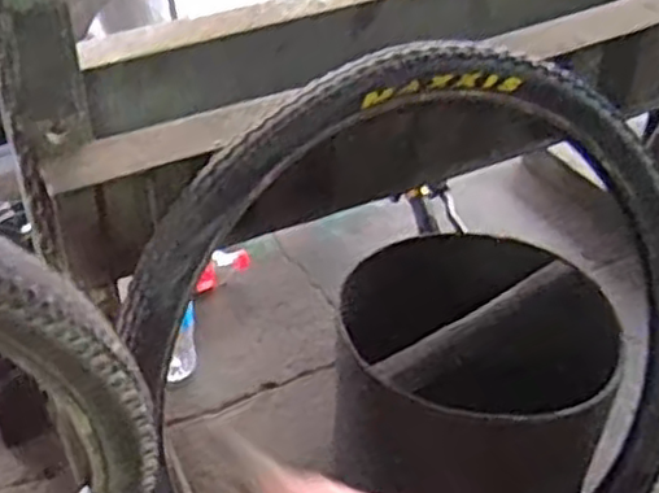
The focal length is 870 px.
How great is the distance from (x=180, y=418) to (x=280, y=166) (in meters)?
0.56

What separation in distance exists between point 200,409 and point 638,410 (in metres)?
0.56

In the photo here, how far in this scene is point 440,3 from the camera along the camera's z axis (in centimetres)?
114.5

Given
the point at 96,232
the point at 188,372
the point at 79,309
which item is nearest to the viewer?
the point at 79,309

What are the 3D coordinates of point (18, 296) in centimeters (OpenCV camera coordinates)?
(-14.4, 2.3, 38.5)

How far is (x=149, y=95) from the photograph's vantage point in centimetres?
97.9

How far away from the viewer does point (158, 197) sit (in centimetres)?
82.0

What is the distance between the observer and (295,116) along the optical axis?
30.81 inches

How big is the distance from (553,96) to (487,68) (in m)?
0.09

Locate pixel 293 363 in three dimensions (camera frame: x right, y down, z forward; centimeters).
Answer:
(-5.9, 17.4, 132.0)

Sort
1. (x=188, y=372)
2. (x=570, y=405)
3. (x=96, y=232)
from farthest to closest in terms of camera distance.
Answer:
1. (x=188, y=372)
2. (x=570, y=405)
3. (x=96, y=232)

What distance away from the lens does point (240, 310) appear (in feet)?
4.61

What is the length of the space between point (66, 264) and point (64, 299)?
0.42 meters

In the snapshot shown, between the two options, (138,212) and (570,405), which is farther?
(570,405)

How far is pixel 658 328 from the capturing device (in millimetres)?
1053

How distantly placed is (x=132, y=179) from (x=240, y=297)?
64.4 centimetres

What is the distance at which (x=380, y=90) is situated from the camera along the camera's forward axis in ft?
2.69

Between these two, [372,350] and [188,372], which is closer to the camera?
[372,350]

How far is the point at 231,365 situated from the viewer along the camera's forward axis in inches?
51.71

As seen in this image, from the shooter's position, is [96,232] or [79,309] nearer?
[79,309]

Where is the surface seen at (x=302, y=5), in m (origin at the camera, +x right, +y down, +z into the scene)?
(-0.035, -0.295, 1.050)

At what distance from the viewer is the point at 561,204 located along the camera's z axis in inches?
65.62

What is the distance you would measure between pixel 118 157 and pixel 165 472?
0.31 metres
